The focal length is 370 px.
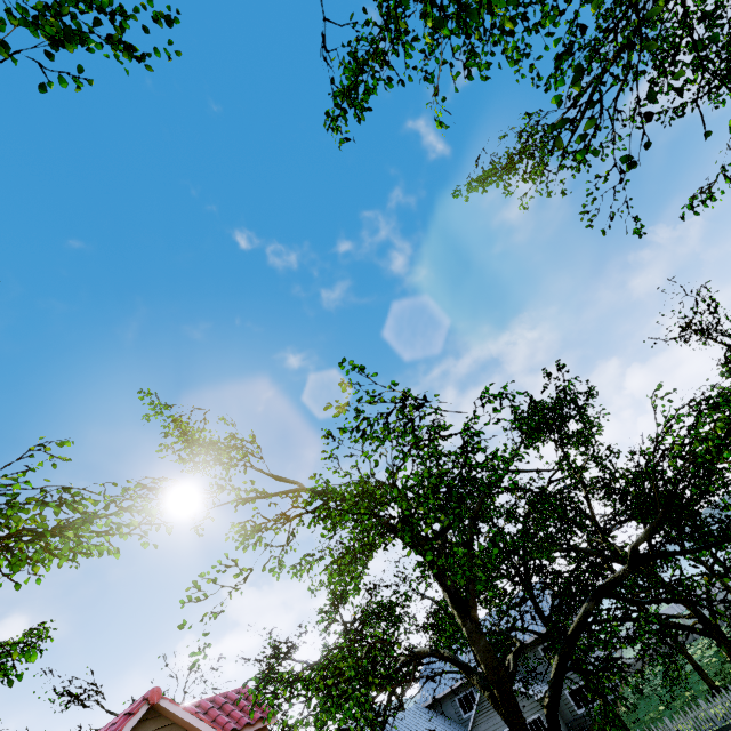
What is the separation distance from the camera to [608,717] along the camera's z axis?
833 cm

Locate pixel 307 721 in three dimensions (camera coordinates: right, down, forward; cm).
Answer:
(-101, 623, 640)

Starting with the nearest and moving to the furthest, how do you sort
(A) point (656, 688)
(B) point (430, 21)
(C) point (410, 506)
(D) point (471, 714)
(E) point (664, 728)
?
(B) point (430, 21), (C) point (410, 506), (E) point (664, 728), (A) point (656, 688), (D) point (471, 714)

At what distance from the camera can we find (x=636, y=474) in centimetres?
1116

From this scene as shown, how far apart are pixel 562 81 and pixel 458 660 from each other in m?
10.9

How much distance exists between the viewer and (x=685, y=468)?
639 centimetres

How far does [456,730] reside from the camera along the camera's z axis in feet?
101

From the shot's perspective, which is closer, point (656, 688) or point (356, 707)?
point (356, 707)

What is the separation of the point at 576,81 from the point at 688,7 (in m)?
25.6

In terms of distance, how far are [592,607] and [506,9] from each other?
18.9 m

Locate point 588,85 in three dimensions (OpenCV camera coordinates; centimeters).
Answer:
(1257, -1579, 2058)

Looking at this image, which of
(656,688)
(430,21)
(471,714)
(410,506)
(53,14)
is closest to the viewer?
(430,21)

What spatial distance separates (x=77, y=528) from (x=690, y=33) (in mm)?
12215

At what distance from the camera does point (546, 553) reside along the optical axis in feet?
40.4

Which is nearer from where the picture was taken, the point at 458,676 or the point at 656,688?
the point at 656,688

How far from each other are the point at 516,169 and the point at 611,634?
83.5 ft

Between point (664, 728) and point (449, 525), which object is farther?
point (664, 728)

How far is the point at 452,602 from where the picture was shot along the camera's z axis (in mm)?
8281

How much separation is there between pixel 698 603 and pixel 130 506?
11.2 m

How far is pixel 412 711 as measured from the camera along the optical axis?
32250 millimetres

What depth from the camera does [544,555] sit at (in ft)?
37.2

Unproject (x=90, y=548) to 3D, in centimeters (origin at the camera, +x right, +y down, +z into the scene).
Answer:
(-755, 504, 1005)

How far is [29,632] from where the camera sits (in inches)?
670
